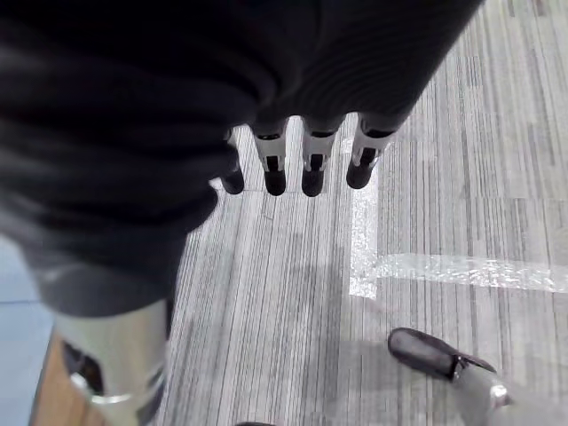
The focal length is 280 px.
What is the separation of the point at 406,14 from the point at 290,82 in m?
0.029

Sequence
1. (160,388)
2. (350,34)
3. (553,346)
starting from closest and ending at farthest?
(350,34)
(160,388)
(553,346)

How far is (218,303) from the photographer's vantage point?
67.2 cm

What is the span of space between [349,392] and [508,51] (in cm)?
81.4

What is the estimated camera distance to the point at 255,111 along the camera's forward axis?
7.0 cm

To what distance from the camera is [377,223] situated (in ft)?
2.016

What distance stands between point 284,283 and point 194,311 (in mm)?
234

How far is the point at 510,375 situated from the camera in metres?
0.521

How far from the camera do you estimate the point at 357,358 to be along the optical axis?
58.6 centimetres

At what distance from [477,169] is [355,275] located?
337 millimetres

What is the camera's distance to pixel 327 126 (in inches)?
4.22

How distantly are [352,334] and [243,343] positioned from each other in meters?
0.246

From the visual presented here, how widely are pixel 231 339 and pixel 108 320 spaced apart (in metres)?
0.635

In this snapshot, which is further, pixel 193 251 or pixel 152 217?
pixel 193 251

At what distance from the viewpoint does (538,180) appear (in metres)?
0.555

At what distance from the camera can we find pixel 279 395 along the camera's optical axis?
2.007 feet

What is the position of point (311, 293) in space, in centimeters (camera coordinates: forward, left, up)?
(62.6, -9.1, -14.9)

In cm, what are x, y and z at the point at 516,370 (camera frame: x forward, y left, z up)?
(51.9, -46.4, -27.0)

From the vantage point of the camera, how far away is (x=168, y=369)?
0.677 meters

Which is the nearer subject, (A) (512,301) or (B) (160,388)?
(B) (160,388)

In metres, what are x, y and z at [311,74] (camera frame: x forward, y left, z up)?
(0.072, -0.010, 0.039)

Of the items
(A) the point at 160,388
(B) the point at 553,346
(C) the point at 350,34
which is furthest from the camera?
(B) the point at 553,346
